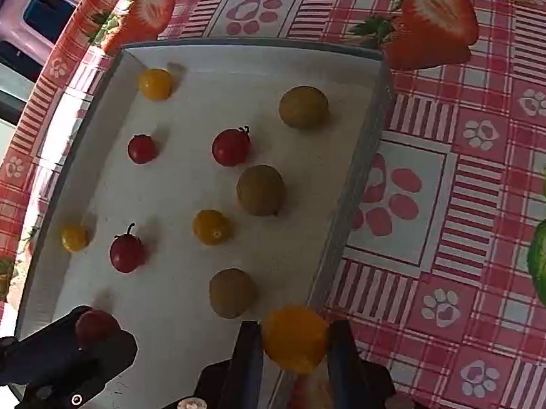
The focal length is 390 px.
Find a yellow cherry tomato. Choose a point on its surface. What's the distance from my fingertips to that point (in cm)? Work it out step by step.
Where the fingertips would meet: pixel (295, 343), depth ≈ 12.9 cm
Yellow cherry tomato: pixel (293, 333), depth ≈ 11.7 cm
Forward = object depth − fingertip depth = 11.7 − 12.9 = -1.2 cm
Right of the fingertips ≈ -0.1 cm
Down from the fingertips ≈ -0.7 cm
Total distance = √(forward² + right² + down²) = √((-1.2)² + (-0.1)² + (-0.7)²) = 1.4 cm
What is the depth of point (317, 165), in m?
0.208
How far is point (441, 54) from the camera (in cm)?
20.0
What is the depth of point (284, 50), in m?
0.202
